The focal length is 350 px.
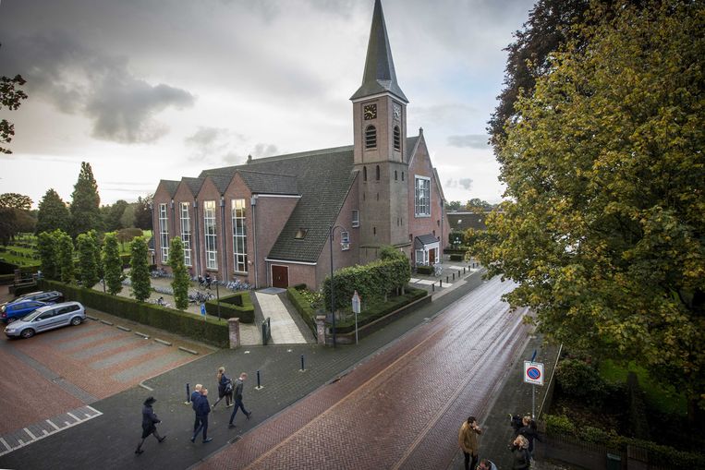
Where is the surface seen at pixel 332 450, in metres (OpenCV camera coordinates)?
(-0.60, 6.40, 10.52)

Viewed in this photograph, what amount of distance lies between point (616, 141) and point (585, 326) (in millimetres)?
4759

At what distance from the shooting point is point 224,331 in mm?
18328

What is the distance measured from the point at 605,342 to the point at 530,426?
309cm

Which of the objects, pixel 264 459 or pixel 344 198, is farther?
pixel 344 198

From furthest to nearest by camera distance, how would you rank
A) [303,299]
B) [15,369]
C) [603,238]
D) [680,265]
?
[303,299] > [15,369] > [603,238] > [680,265]

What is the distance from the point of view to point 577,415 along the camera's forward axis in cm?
1213

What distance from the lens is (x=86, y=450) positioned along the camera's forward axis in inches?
418

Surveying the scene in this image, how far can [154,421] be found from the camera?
10.4 metres

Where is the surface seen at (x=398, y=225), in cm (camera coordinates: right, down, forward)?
(426, -85, 3266)

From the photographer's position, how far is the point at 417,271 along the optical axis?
124ft

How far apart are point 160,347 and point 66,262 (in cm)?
1822

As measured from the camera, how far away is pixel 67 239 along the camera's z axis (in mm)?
29969

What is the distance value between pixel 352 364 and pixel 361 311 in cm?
549

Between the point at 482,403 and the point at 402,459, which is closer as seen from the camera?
the point at 402,459

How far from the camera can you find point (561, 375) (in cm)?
1362

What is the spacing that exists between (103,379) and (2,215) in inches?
2370

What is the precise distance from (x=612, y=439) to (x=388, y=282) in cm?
1571

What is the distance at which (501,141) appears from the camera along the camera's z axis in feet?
44.6

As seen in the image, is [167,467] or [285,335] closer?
[167,467]

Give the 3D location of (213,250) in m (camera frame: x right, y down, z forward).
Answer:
(-13.89, 1.57, 35.47)

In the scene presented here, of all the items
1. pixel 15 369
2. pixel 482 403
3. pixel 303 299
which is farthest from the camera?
pixel 303 299

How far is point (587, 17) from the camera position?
11977 mm
